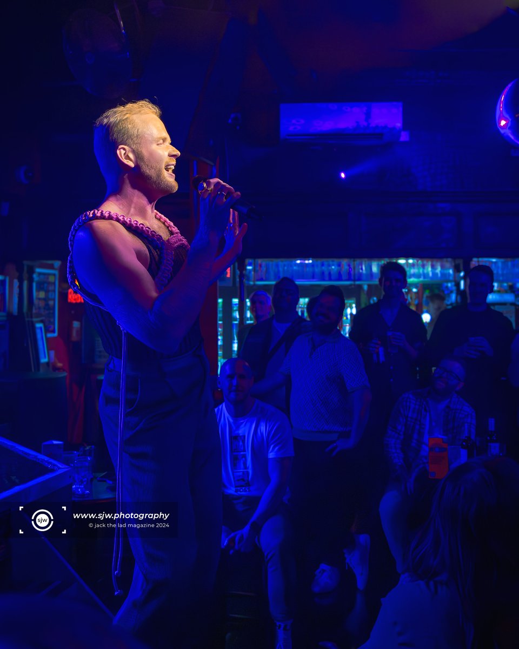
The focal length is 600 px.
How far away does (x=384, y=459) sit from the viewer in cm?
323

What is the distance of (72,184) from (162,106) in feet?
8.07

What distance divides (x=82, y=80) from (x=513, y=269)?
406 cm

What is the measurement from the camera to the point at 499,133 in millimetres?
5059

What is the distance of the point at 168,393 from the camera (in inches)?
43.6

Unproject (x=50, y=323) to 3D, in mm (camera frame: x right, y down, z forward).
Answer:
(-2166, -8, 6203)

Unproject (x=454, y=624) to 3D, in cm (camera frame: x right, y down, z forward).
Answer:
(39, 60, 119)

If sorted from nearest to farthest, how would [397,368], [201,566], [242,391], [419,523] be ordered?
[201,566] < [419,523] < [242,391] < [397,368]

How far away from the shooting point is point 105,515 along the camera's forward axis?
130 cm

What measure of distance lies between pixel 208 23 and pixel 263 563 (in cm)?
258

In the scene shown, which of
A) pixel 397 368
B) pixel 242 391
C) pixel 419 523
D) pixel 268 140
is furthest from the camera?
pixel 268 140

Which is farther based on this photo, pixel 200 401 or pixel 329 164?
pixel 329 164

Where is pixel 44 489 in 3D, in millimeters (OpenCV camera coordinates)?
(-549, 420, 1525)

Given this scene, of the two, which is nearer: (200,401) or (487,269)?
(200,401)

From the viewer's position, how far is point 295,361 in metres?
3.37

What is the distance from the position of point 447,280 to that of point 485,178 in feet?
3.26

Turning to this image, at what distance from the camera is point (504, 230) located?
199 inches

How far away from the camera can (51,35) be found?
3.95 meters

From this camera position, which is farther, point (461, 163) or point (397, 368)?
point (461, 163)

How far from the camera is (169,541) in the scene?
1.07m

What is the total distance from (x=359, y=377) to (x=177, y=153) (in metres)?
2.20

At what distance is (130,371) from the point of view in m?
1.11

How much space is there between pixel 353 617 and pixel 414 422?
1098 millimetres
